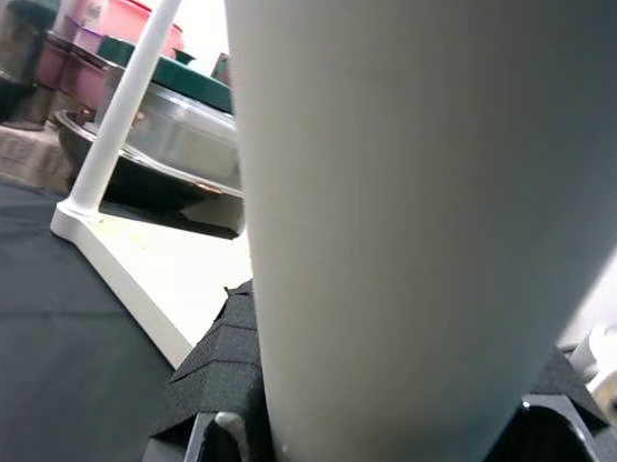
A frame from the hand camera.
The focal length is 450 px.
Based on this photo, what's the distance between the leg at <407, 217> and the spot at pixel <577, 56>? distance from the leg at <407, 217> to the spot at pixel <577, 56> is roughly 19 millimeters
For this image, determine the depth of the spot at pixel <282, 432>. Seen from the camera, the spot at pixel <282, 432> lies at a depth of 63 millimeters.
i need the depth for the leg at <407, 217> From the viewpoint of this photo, the leg at <407, 217> is 42 millimeters away.
